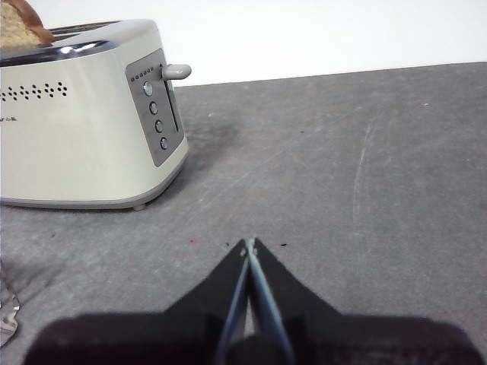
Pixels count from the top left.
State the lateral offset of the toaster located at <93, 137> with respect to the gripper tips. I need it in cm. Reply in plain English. Centering the tool tip on the toaster located at <93, 137> calls for a sideways translation of 14.8 cm left.
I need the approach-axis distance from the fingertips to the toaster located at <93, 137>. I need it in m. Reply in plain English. The approach-axis offset between the TCP and the toaster located at <93, 137> is 0.215 m.
